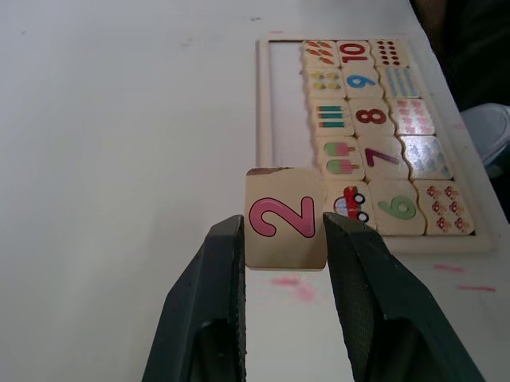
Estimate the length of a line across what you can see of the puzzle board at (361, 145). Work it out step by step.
Physical size ≈ 13.2 cm
Endpoints: (257, 147), (449, 144)
Size in pixels = √((449 − 257)² + (147 − 144)²) = 192 px
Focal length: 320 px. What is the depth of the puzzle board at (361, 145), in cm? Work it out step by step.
Depth = focal length × physical size ÷ size in pixels = 320 × 13.2 ÷ 192 = 22.0 cm
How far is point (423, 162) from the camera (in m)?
0.204
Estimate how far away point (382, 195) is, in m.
0.191
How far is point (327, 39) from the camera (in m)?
0.282
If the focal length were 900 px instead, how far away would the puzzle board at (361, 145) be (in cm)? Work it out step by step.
Depth = focal length × physical size ÷ size in pixels = 900 × 13.2 ÷ 192 = 61.9 cm
